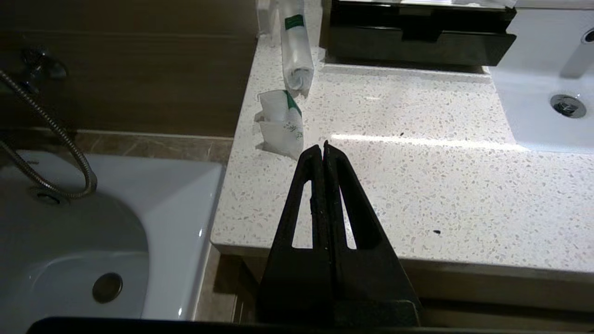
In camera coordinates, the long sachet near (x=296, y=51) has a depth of 403 millimeters.
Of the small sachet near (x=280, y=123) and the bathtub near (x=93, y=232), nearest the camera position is the small sachet.
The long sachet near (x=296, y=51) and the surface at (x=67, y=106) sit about 513 millimeters from each other.
